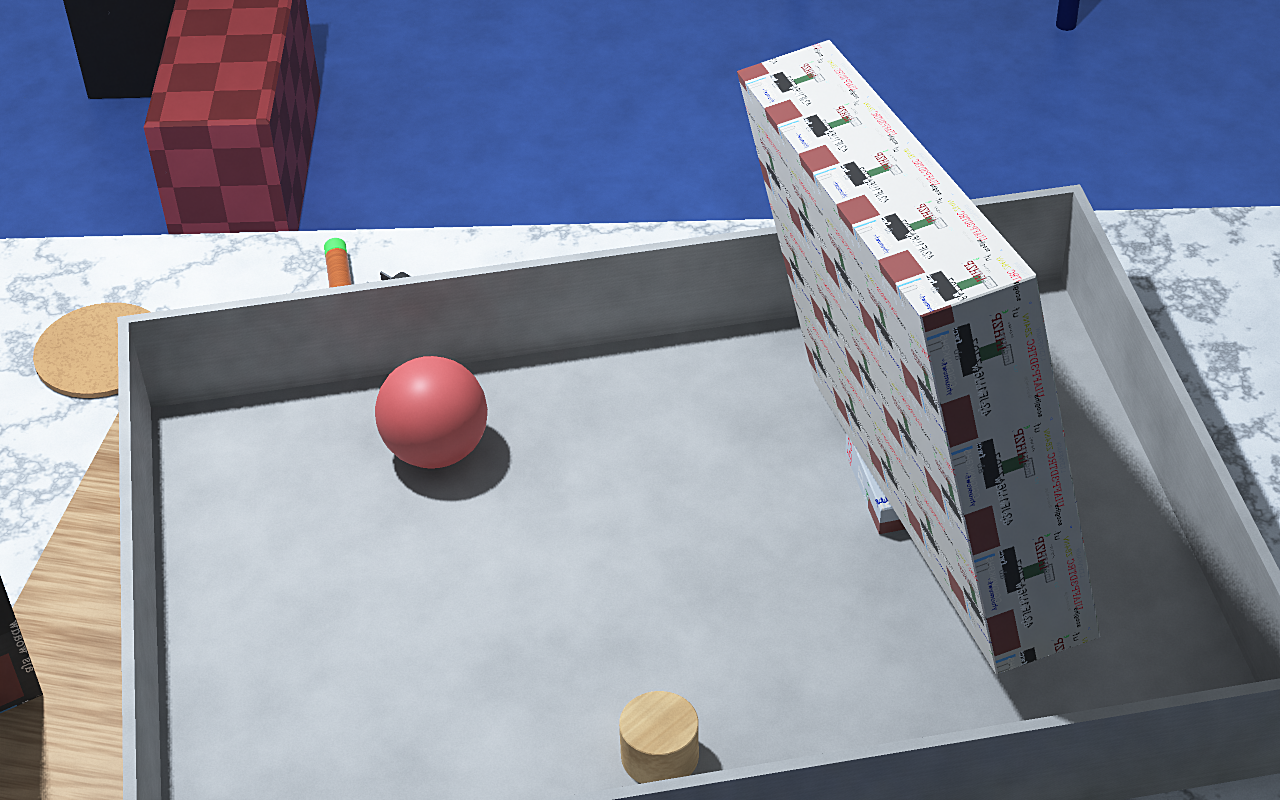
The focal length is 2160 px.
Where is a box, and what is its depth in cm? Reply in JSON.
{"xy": [926, 352], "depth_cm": 97.6}
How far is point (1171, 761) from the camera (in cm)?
110.6
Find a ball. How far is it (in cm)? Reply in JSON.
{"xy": [431, 412], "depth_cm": 125.5}
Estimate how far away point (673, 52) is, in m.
2.969
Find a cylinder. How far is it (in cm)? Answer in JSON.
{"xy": [659, 737], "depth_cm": 112.0}
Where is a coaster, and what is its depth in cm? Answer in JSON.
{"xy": [83, 350], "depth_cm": 138.2}
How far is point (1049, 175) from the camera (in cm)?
275.8
